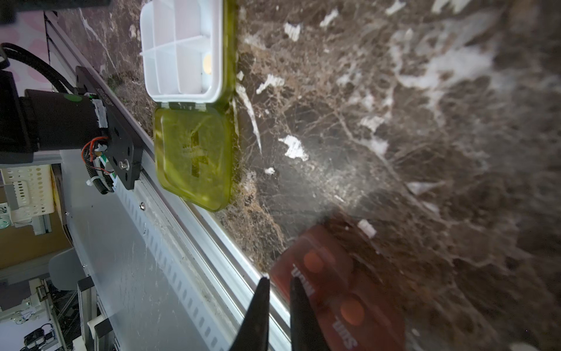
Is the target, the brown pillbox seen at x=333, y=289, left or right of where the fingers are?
right
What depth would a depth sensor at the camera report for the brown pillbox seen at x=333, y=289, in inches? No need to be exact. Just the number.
3
